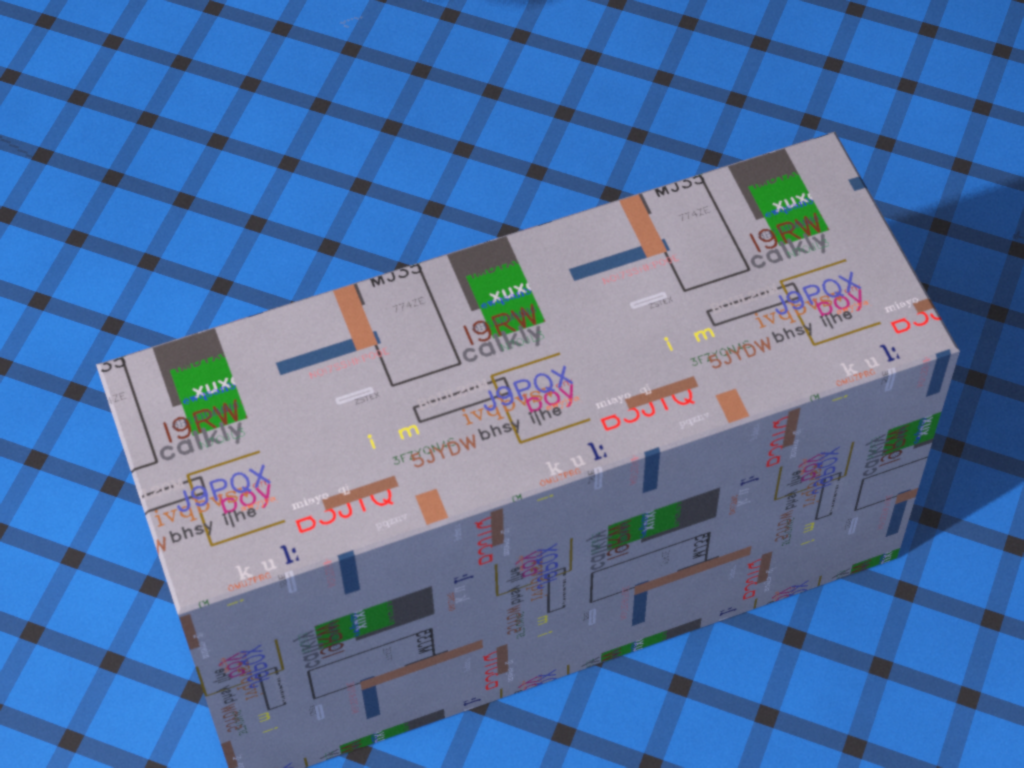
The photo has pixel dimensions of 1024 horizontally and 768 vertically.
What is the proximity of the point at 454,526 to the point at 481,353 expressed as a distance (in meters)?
0.038

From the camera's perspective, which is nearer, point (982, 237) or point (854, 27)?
point (982, 237)

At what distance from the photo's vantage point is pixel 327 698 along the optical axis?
1.553ft

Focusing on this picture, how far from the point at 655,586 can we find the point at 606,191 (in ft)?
0.441

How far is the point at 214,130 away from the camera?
1.950 feet

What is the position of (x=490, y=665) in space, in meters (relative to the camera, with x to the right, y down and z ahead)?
(-0.005, 0.062, 0.490)

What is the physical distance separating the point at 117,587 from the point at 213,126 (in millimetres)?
137

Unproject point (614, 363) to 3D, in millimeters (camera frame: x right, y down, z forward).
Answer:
(21, -4, 444)

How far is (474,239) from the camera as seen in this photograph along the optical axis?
0.575 m

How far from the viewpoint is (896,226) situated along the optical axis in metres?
0.575

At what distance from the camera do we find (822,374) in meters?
0.442

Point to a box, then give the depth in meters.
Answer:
(534,451), 0.434 meters

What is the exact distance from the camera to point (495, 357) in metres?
0.445

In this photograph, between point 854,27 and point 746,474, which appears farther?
point 854,27

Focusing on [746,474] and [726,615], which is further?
[726,615]

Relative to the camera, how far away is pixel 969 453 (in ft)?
1.773

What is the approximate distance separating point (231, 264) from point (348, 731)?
0.456ft

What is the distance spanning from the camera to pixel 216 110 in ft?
1.961
